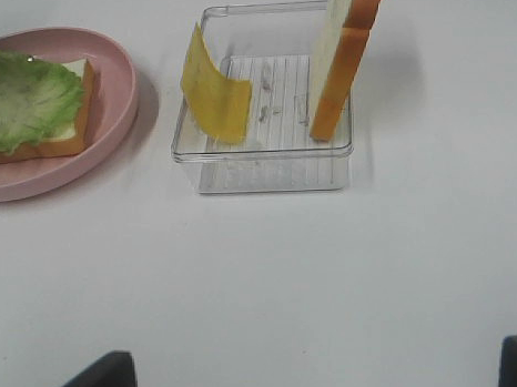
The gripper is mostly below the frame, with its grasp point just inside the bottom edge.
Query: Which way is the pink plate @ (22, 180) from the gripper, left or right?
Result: Left!
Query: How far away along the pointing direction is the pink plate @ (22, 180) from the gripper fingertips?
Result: 323 millimeters more.
